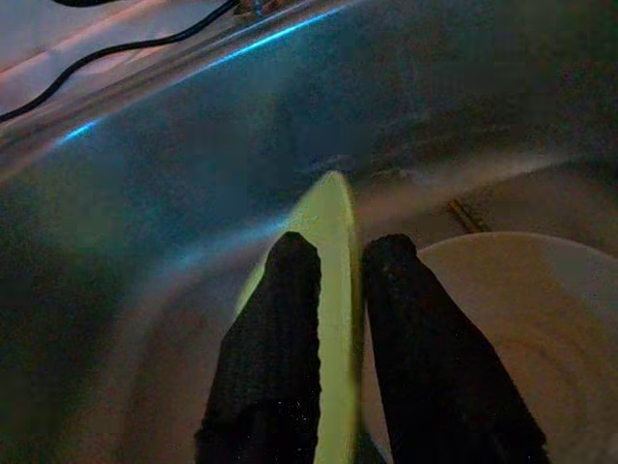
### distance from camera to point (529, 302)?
26 centimetres

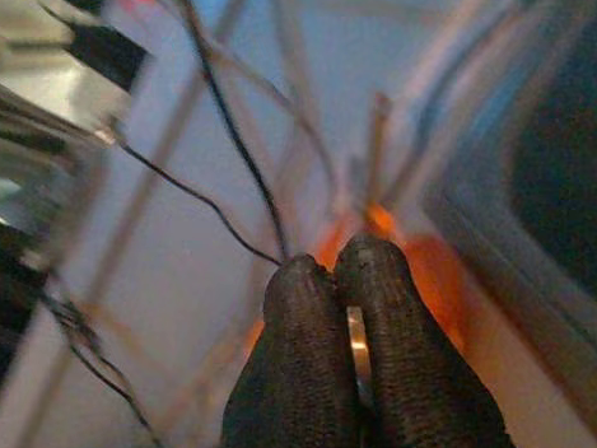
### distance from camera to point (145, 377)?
56 centimetres

